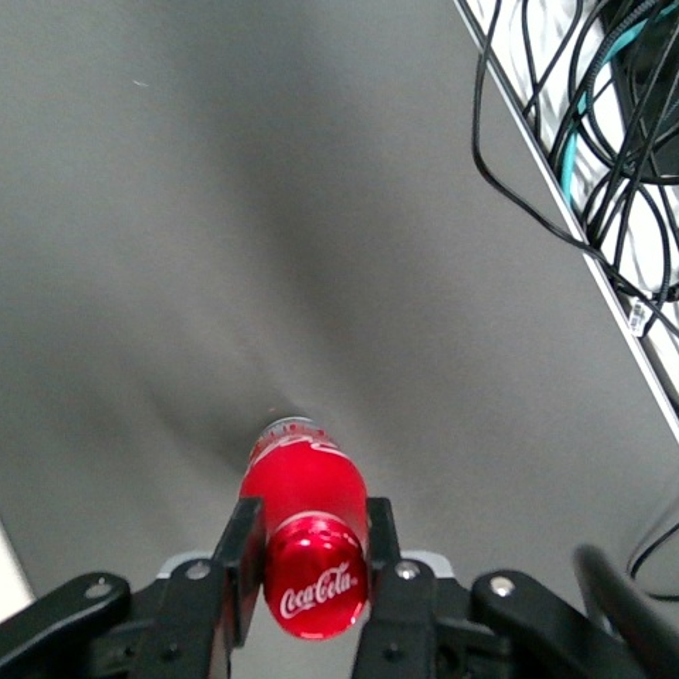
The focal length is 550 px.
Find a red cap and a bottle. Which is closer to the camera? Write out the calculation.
Red cap: pixel (314, 586), depth ≈ 13.2 cm
Bottle: pixel (311, 488), depth ≈ 16.4 cm
Depths: 13.2 < 16.4
Closer: red cap
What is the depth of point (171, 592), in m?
0.10
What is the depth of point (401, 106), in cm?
35.8
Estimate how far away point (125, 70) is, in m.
0.32
